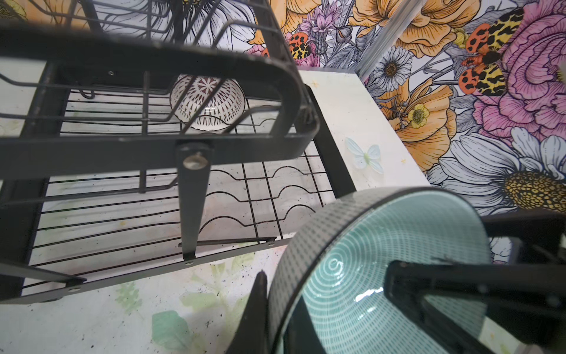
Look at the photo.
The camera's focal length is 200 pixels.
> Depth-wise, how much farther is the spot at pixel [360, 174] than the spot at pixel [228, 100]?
About 9.5 cm.
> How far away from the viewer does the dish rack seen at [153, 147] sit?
About 6.5 cm.
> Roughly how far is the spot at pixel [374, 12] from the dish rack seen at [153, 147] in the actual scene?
About 70.3 cm.
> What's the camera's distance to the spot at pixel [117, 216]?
About 26.0 cm.
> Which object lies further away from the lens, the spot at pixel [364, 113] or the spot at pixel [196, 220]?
The spot at pixel [364, 113].
